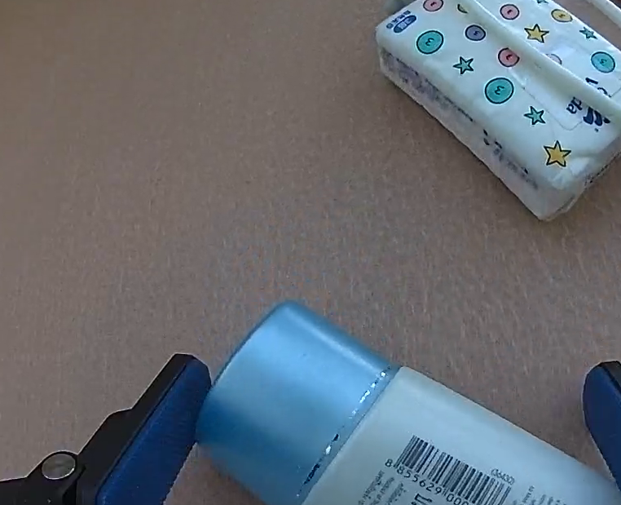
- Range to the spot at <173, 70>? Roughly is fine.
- 7 inches
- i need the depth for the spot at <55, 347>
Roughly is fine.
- 6 inches
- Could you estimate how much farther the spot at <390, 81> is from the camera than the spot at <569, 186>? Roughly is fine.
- 2 inches
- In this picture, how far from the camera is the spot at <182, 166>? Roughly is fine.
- 6 inches
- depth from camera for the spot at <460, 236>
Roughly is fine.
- 5 inches
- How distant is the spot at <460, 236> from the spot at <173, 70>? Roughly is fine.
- 5 inches
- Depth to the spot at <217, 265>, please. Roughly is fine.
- 6 inches
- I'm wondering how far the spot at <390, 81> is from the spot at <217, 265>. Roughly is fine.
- 3 inches
